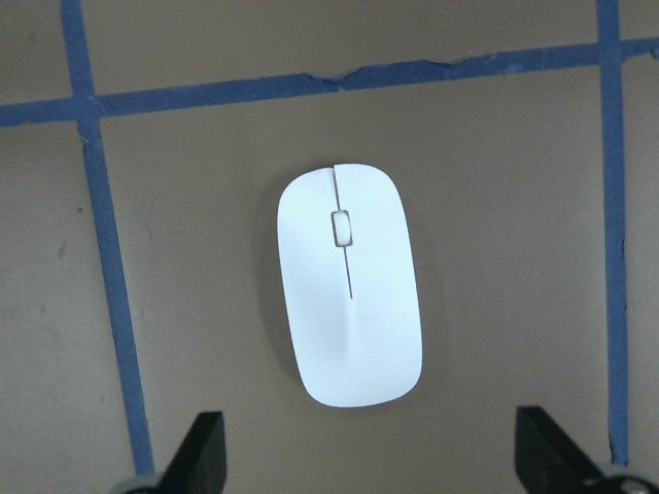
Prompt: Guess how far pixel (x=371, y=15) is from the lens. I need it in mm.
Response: 214 mm

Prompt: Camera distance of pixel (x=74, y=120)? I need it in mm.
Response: 220 mm

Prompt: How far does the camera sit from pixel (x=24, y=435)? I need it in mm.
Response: 240 mm

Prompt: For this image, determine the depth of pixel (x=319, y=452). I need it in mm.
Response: 240 mm

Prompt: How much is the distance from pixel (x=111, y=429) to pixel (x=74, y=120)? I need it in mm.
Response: 151 mm

